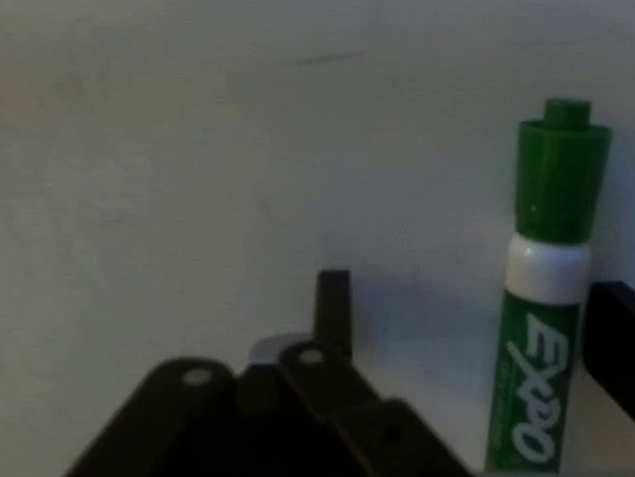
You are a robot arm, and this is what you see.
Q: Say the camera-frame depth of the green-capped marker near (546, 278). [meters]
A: Roughly 0.146 meters from the viewpoint.
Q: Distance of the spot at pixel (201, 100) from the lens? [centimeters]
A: Approximately 15.9 centimeters.
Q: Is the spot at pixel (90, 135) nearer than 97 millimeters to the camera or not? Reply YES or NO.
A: NO
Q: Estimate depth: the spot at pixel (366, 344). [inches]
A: The spot at pixel (366, 344) sits about 6.8 inches away.
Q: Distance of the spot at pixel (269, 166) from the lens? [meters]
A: Looks like 0.162 meters.
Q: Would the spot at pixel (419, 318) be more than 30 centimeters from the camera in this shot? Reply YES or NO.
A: NO
